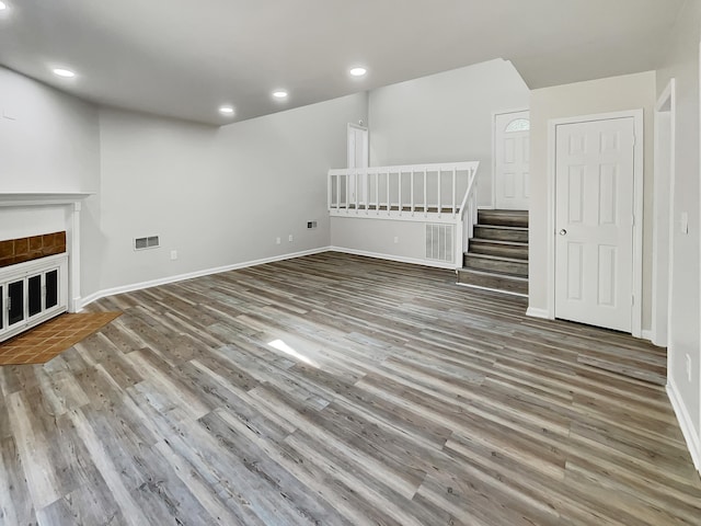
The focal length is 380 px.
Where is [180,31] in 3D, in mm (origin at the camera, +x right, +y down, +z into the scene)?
(-1151, -1566, 2582)

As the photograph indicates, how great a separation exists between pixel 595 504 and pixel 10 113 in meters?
5.23

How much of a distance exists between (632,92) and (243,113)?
439 cm

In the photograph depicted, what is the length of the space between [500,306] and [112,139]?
5.30 metres

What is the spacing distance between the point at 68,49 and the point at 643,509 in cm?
449

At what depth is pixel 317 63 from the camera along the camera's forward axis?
3238 millimetres

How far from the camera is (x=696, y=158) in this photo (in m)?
1.93

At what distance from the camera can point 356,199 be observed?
314 inches

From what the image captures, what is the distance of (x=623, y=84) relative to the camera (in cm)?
342

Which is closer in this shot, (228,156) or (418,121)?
(228,156)

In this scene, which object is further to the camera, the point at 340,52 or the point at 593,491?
the point at 340,52

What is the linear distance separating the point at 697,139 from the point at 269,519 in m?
2.64

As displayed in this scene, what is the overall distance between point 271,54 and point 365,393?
8.79 ft

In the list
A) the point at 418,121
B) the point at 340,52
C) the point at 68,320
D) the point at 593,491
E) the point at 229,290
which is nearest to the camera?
the point at 593,491

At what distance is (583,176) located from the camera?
3.70 meters

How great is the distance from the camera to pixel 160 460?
6.21ft

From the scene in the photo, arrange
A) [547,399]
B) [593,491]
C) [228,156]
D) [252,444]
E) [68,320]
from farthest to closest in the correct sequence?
1. [228,156]
2. [68,320]
3. [547,399]
4. [252,444]
5. [593,491]

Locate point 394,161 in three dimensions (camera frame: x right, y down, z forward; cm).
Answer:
(104, -238, 897)

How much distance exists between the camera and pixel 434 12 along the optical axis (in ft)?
7.61

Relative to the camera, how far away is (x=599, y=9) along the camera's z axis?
2232mm

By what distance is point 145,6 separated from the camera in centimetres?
224

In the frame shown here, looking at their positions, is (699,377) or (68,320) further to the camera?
(68,320)

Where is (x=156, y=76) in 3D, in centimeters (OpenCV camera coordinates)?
(-180, -173, 353)
